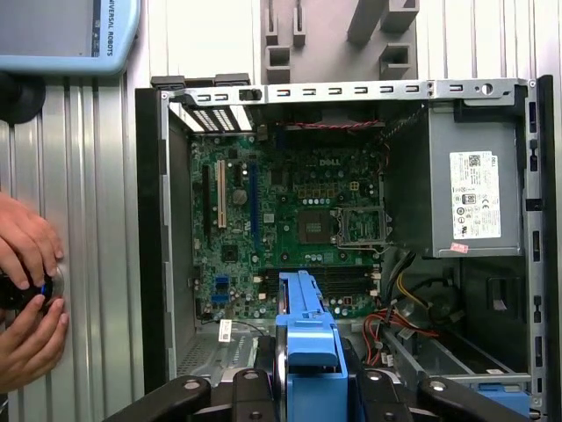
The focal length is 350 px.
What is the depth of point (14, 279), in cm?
41.8
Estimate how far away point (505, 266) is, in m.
0.354
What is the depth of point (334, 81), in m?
0.461
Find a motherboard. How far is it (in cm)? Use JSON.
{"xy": [284, 206], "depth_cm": 45.2}
